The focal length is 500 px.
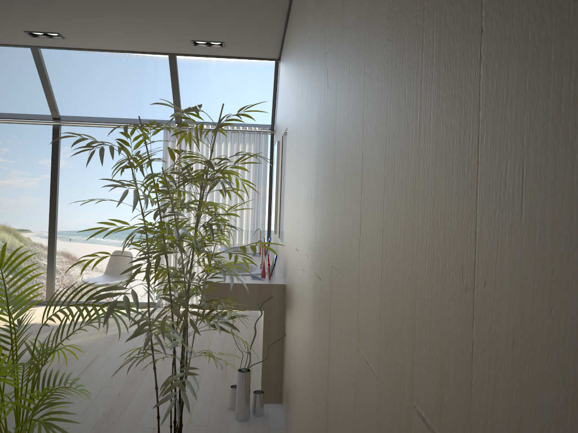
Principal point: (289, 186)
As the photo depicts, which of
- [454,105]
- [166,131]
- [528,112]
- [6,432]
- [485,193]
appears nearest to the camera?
[528,112]

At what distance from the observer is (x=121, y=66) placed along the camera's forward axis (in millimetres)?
15574

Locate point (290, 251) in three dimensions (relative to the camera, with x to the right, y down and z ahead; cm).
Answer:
(1, 38, 293)

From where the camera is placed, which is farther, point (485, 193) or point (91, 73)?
point (91, 73)

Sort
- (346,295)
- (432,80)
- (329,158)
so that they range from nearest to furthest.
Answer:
1. (432,80)
2. (346,295)
3. (329,158)

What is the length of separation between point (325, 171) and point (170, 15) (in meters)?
2.93

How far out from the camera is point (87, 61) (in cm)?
1522

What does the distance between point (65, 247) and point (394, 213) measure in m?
15.8

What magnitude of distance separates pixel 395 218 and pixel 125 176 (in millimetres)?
15701

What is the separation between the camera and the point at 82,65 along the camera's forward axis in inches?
597

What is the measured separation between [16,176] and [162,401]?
1447 centimetres

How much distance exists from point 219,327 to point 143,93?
14846mm

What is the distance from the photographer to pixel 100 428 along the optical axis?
282cm

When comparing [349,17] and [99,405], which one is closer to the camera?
[349,17]

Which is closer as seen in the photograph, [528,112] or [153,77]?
[528,112]

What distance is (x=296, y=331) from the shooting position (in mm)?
2412

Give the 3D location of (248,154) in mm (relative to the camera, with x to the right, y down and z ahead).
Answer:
(-175, -136, 2135)

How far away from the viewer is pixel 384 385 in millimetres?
834

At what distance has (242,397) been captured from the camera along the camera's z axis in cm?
297

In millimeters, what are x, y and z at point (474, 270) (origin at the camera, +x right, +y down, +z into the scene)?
(191, 87, 514)

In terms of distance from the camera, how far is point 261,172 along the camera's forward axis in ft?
18.9

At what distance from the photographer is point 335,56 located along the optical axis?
1496 mm

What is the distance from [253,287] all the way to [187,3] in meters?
2.14
